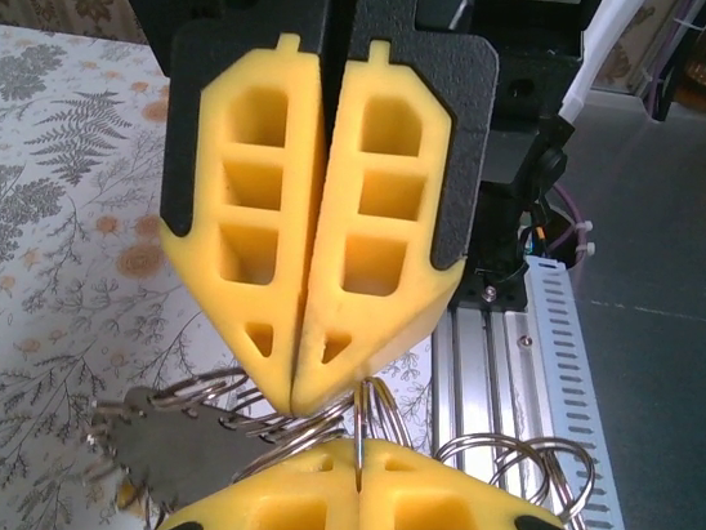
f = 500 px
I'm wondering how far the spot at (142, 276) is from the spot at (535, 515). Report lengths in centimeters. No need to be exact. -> About 41 cm.
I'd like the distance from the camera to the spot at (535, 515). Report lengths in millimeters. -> About 63 mm.
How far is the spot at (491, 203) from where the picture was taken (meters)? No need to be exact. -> About 0.44 m.
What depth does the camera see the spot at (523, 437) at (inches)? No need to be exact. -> About 14 in.
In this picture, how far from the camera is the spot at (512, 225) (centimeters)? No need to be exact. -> About 45 cm.
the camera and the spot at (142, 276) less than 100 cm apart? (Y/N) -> Y.
